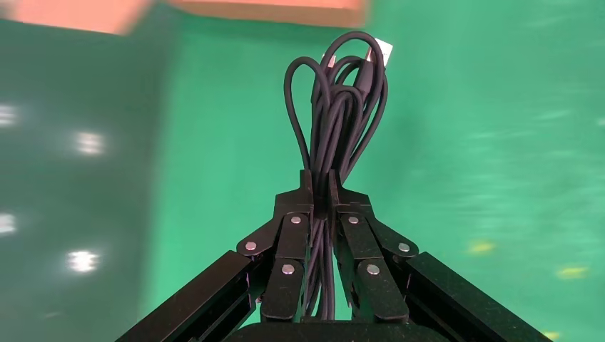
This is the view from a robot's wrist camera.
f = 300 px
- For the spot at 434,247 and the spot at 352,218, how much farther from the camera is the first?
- about 3.9 inches
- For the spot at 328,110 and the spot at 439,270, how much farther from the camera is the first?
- about 1.9 inches
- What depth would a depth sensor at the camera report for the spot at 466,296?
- about 3.3 inches
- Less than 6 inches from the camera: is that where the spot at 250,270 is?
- yes
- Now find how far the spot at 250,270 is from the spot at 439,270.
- about 2.3 inches
